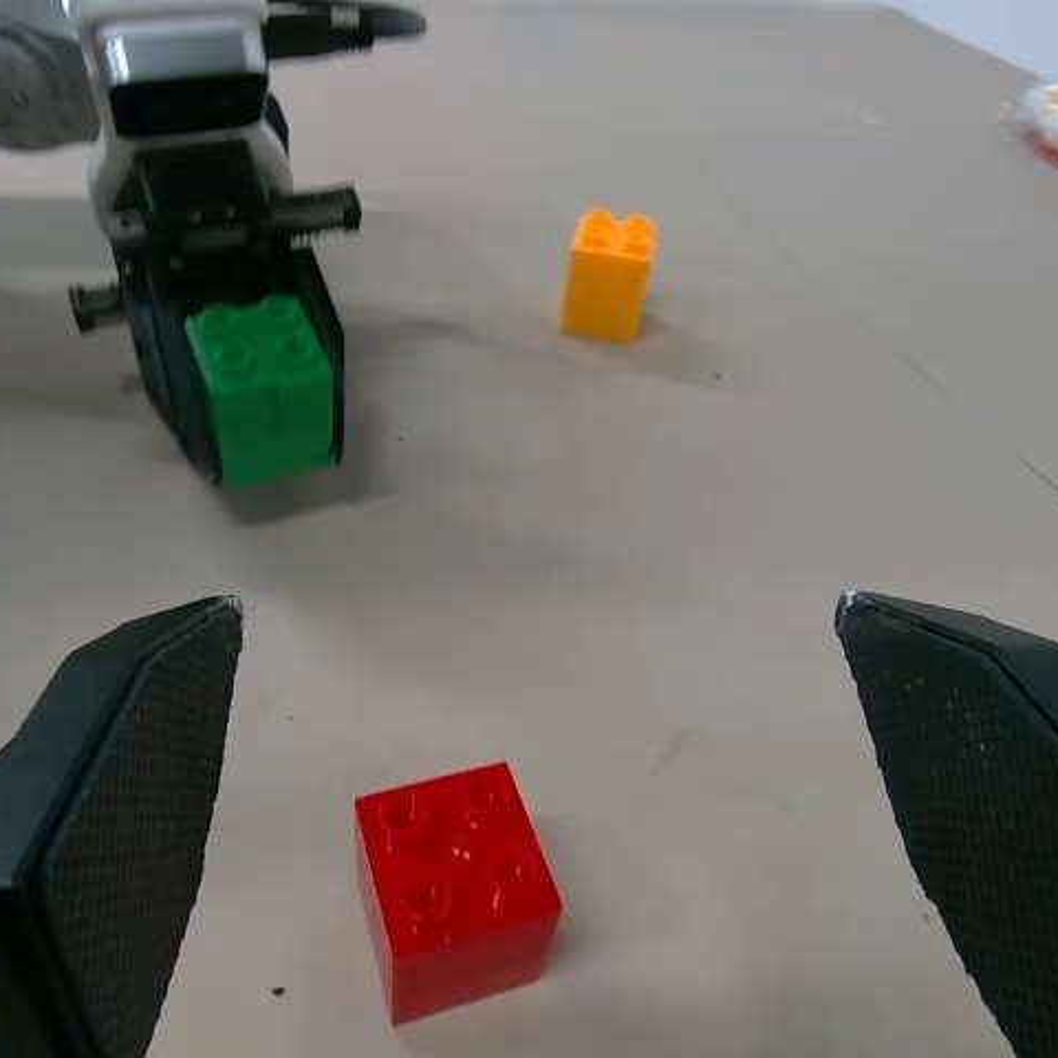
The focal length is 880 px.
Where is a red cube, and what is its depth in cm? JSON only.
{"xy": [455, 887], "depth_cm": 14.7}
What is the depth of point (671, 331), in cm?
35.1
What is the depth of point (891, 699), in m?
0.091
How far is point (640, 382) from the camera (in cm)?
32.3
